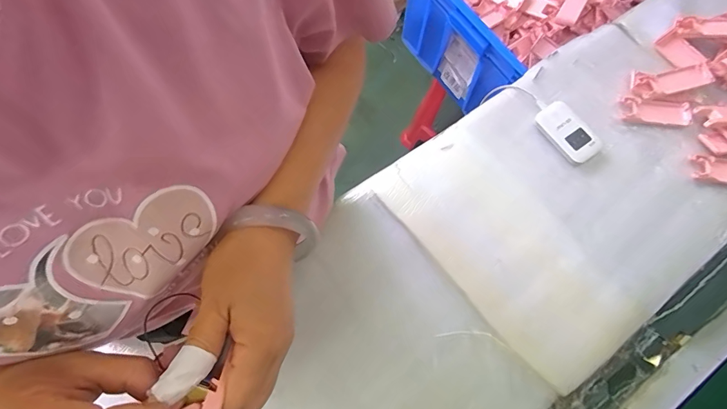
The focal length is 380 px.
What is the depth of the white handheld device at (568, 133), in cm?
55.9
